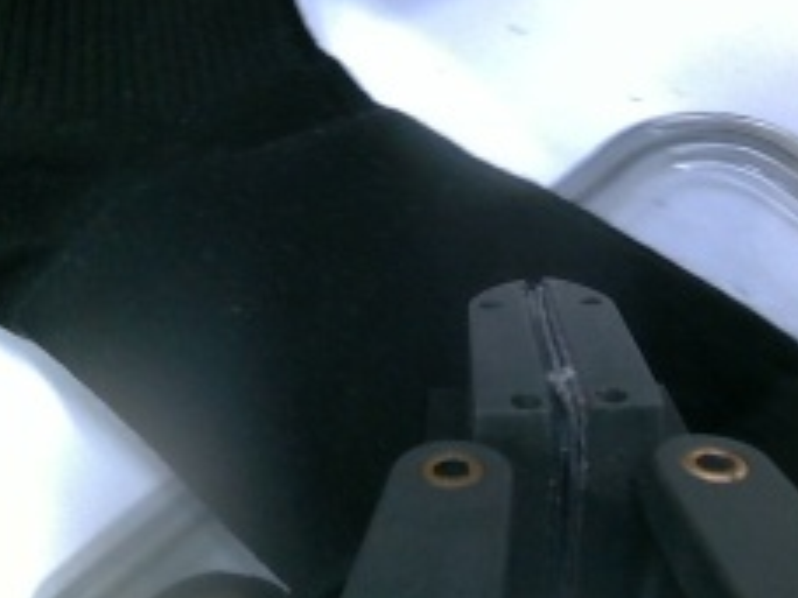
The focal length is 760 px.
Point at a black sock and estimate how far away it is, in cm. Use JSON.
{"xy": [208, 222], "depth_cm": 15.2}
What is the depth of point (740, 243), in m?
0.15
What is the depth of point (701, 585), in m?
0.06
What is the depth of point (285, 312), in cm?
13.3
